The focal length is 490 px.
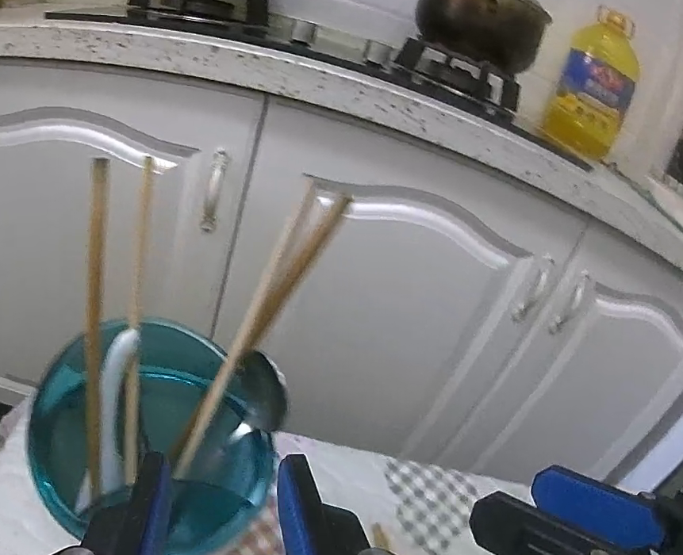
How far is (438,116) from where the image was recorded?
51.2 centimetres

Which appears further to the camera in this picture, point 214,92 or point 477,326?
point 477,326

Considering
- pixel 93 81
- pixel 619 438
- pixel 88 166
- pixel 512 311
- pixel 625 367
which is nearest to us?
pixel 93 81

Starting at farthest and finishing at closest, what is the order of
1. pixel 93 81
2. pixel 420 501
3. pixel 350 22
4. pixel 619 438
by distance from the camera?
1. pixel 350 22
2. pixel 619 438
3. pixel 93 81
4. pixel 420 501

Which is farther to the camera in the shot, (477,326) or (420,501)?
(477,326)

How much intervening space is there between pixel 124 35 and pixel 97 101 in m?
0.095

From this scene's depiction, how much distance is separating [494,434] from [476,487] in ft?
1.457

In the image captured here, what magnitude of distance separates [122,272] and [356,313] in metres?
0.326

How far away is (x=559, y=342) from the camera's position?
0.713m

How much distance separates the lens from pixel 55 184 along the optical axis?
0.544 metres

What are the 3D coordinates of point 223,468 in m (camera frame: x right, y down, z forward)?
(-0.059, 0.099, 0.233)

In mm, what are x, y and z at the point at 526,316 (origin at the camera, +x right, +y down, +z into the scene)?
(275, 48, 684)

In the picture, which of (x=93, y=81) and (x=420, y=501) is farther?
(x=93, y=81)

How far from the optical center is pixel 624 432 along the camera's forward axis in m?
0.843

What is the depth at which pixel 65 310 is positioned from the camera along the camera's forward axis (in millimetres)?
648

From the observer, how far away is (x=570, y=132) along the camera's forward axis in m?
0.987

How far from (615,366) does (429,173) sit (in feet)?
1.589

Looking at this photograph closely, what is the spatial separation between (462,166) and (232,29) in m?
0.387

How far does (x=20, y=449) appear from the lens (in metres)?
0.283

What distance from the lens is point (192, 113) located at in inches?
20.33

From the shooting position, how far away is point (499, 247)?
0.629 meters

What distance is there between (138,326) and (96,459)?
0.075m

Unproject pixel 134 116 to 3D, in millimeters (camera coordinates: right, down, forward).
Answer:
(-228, -195, 511)
